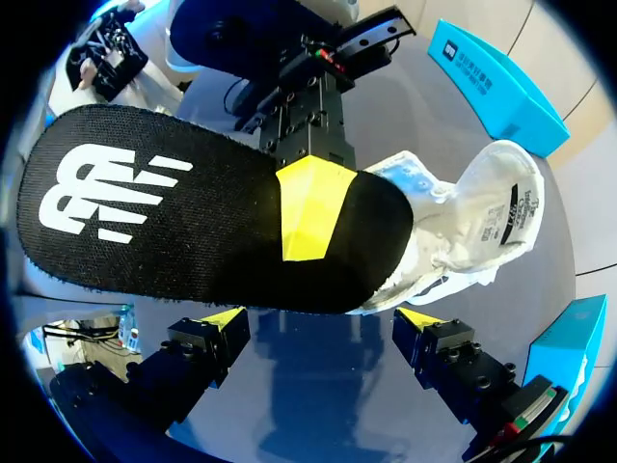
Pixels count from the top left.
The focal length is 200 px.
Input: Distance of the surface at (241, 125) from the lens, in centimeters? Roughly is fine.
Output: 13
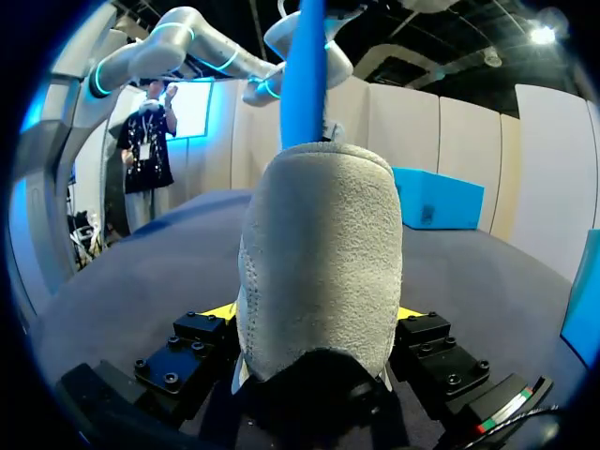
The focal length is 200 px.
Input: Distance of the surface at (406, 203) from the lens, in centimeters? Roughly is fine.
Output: 46
